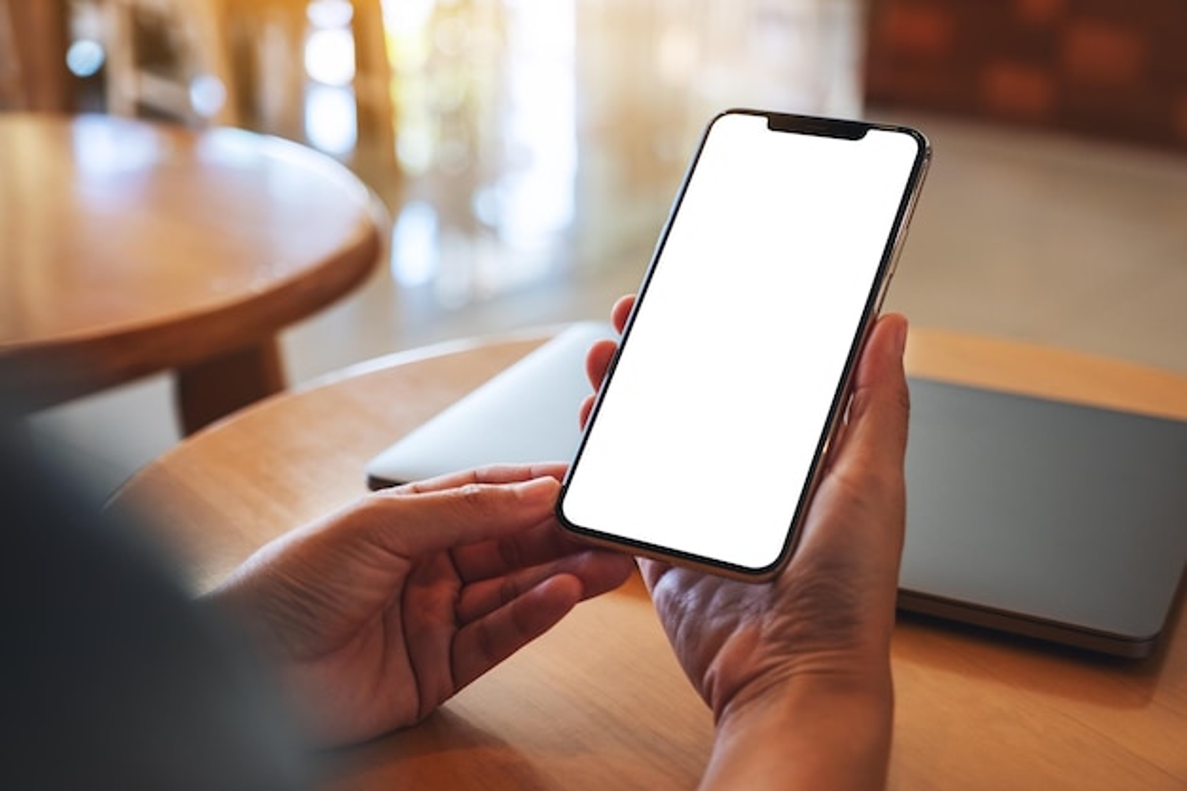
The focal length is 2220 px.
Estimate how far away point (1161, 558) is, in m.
0.763
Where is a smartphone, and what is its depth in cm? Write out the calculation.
Pixel: (744, 342)
Edges: (649, 554), (842, 122)
Size in pixels = √((842 − 649)² + (554 − 122)²) = 473 px
Real size ≈ 15.9 cm
Depth = focal length × real size ÷ size in pixels = 2220 × 15.9 ÷ 473 = 74.6 cm
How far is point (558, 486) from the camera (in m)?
0.724
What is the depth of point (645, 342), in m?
0.760
